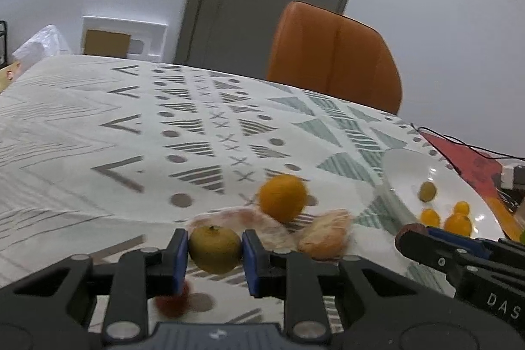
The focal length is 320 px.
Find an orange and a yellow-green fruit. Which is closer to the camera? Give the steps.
Orange: at (283, 195), depth ≈ 25.4 cm
Yellow-green fruit: at (214, 245), depth ≈ 13.2 cm
Comparison: 13.2 < 25.4
Closer to the camera: yellow-green fruit
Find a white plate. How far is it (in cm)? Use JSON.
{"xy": [407, 168], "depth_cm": 37.5}
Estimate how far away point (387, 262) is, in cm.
25.3
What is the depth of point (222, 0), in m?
1.56
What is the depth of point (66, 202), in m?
0.22
